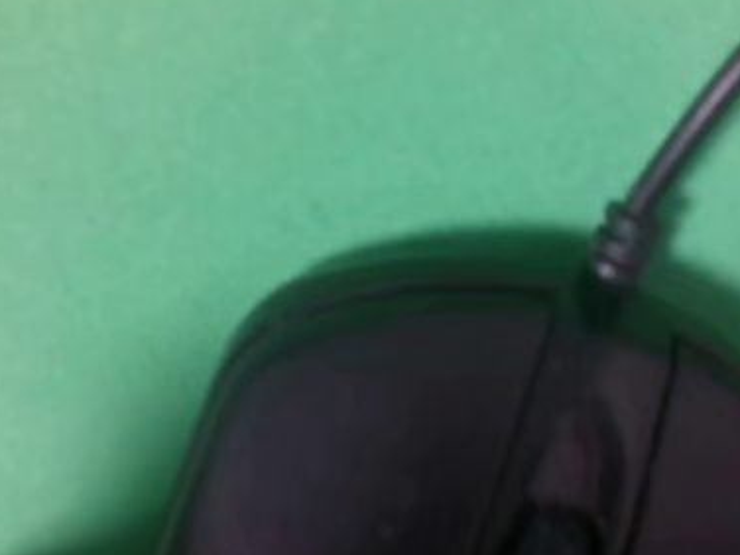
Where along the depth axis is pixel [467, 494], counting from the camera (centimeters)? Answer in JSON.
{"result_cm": 9.4}
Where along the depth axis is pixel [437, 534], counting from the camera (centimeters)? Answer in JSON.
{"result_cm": 9.4}
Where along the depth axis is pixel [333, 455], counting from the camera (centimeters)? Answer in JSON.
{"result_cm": 9.5}
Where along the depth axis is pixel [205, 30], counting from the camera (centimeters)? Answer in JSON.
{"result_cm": 10.5}
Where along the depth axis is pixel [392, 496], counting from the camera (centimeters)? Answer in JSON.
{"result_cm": 9.4}
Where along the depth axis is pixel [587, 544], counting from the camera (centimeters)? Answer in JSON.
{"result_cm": 9.4}
